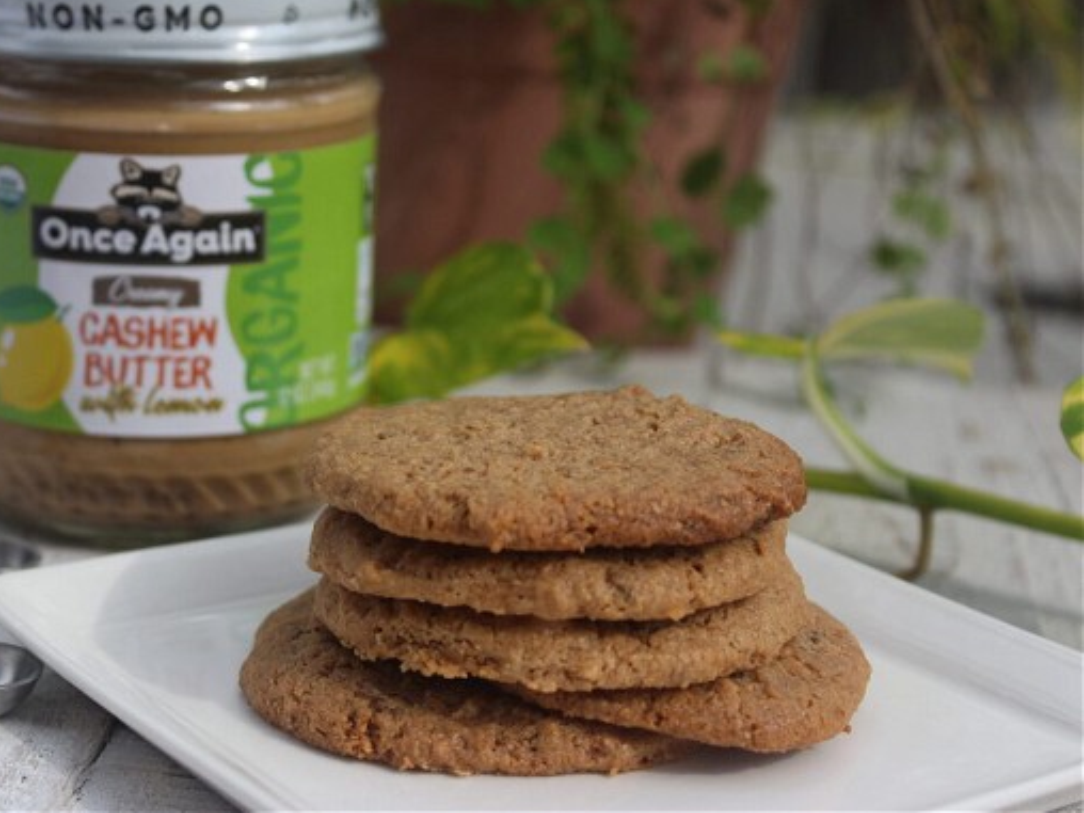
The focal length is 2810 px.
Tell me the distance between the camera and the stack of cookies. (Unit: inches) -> 16.1 inches
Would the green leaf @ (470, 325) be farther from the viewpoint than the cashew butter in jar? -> yes
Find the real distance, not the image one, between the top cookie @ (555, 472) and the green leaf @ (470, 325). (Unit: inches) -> 6.0 inches
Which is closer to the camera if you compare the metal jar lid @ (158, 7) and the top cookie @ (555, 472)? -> the top cookie
